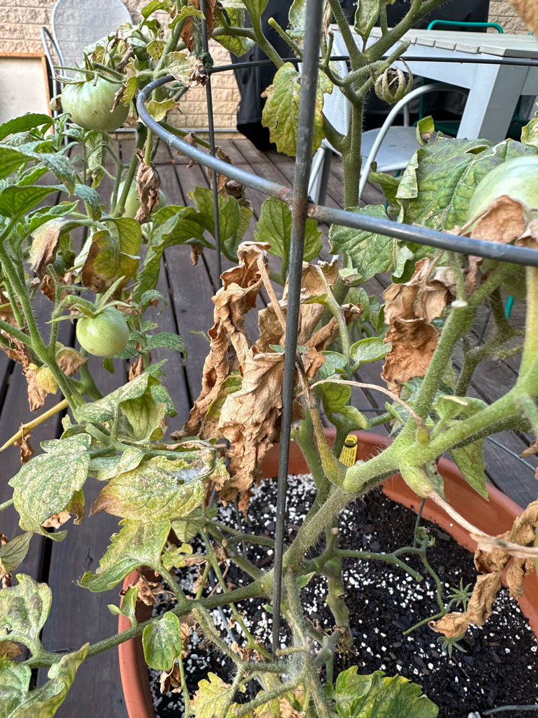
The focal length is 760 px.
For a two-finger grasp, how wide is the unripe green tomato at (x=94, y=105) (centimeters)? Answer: 5.9 centimeters
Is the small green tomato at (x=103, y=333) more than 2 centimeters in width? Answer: Yep
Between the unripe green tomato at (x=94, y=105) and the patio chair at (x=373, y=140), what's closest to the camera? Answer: The unripe green tomato
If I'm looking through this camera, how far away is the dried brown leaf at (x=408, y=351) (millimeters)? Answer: 451 millimeters
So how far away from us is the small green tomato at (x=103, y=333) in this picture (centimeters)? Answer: 57.9 centimeters
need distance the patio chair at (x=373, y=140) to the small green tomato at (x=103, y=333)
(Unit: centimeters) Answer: 137.6 centimeters
